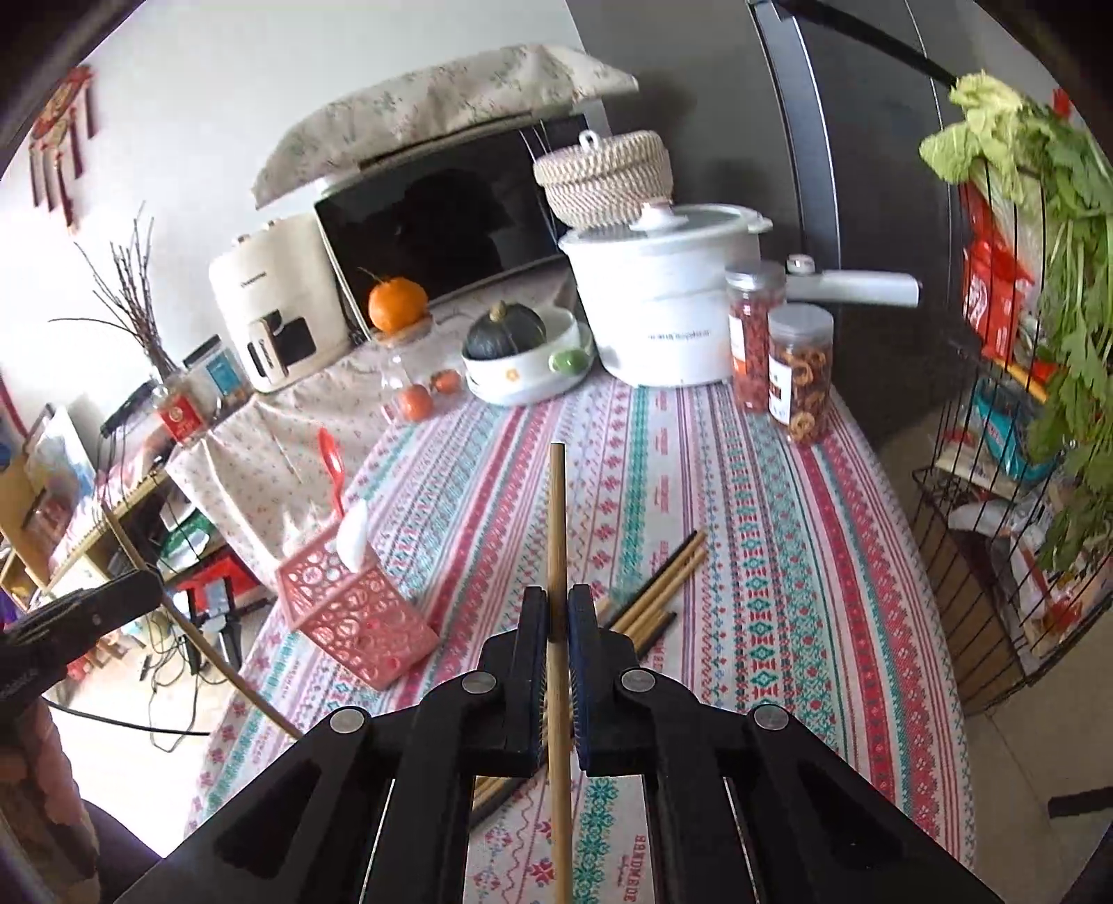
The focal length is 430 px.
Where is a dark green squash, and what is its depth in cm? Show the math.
Location: (512, 327)
Opposite edges: (466, 337), (542, 321)
Size in the image = √((542 - 466)² + (337 - 321)²) = 78 px
Actual size ≈ 9.5 cm
Distance from the camera = focal length × actual size / size in the image = 430 × 9.5 / 78 = 52.4 cm
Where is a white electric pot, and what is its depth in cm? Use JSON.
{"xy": [651, 284], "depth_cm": 36.9}
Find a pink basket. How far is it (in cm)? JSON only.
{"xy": [353, 616], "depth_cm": 24.2}
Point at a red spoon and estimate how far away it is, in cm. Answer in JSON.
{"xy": [330, 450], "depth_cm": 27.8}
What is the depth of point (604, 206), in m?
0.410
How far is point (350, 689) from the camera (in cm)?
28.4
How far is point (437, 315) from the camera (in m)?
0.645
